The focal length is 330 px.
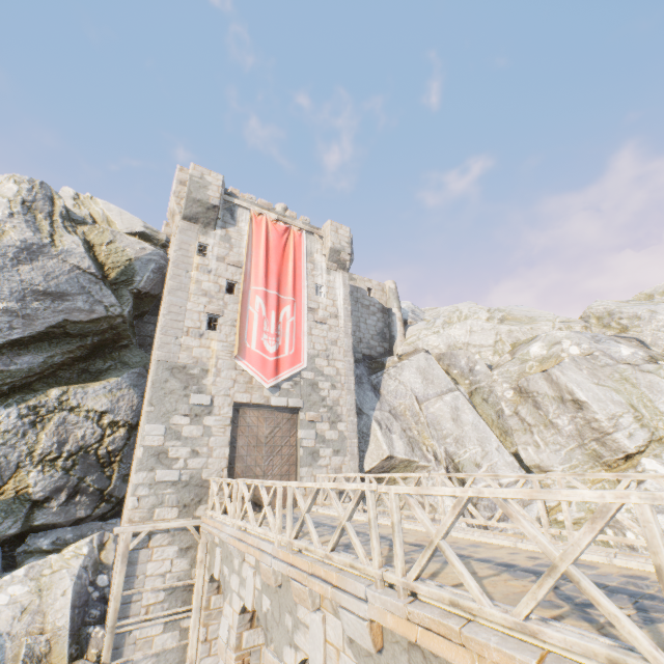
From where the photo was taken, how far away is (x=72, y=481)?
10.8 meters

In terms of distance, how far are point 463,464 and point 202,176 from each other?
18698 mm

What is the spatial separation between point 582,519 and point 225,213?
21388 mm

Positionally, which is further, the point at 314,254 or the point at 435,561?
the point at 314,254

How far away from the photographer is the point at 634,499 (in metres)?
2.27

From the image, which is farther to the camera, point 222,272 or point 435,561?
point 222,272

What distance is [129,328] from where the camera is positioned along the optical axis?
1424cm

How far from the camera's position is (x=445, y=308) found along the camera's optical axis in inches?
1096

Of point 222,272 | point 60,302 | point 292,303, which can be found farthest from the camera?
point 292,303

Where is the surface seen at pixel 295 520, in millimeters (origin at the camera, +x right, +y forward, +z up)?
(-1131, 10195, -5783)

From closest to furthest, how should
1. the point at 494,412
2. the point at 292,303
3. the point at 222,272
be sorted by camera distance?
the point at 222,272 → the point at 292,303 → the point at 494,412

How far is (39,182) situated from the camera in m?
13.7

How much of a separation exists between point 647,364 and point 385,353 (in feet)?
45.0

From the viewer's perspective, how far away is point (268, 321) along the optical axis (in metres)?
15.1

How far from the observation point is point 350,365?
17.0 meters

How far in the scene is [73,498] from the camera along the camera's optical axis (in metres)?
10.8

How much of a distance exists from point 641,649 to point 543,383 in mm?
19087

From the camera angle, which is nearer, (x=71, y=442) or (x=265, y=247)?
(x=71, y=442)

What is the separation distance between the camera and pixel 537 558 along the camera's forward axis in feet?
17.8

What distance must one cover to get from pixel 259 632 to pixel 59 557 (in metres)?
6.82

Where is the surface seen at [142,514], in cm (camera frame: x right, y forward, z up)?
(-601, 1054, -578)

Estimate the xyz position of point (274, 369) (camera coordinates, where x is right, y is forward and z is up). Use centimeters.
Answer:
(-250, 1441, -164)

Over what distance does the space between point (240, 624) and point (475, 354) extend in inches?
768
